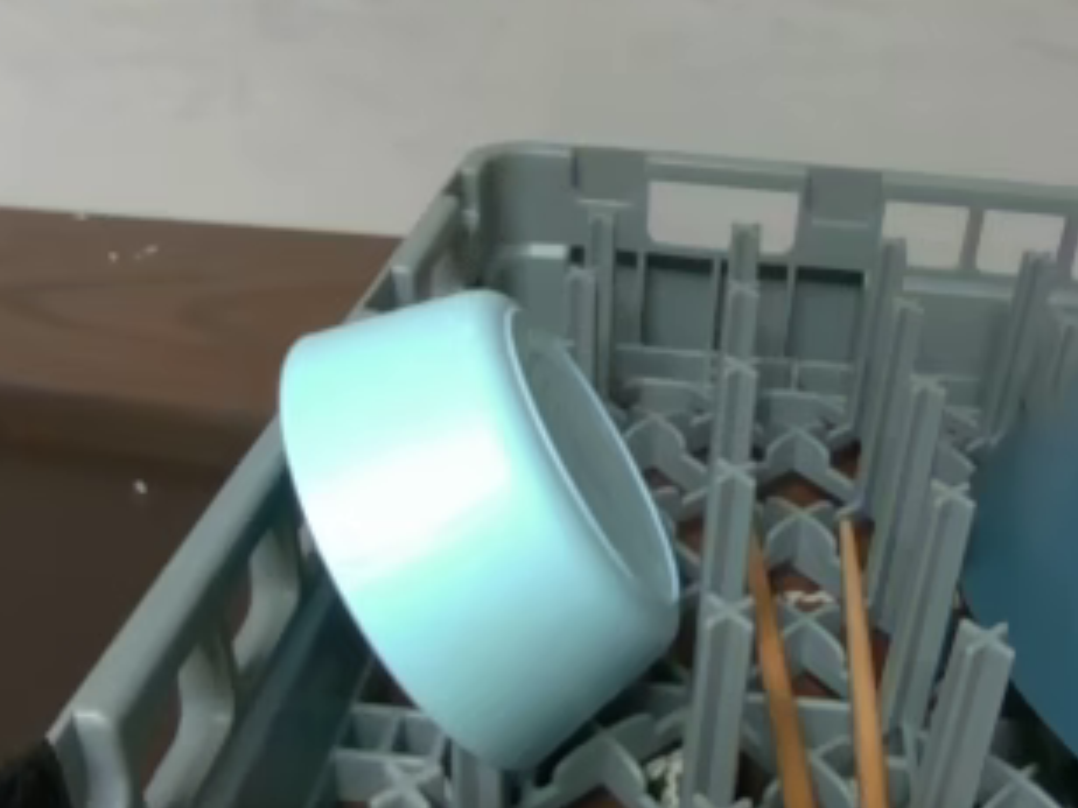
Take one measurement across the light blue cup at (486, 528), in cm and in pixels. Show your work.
Actual span ≈ 10.3 cm
Endpoints: (380, 316), (583, 722)
Span in the image = √((583 - 380)² + (722 - 316)²) = 454 px
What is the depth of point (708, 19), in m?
0.561
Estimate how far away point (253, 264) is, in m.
0.580
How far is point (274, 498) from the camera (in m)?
0.252
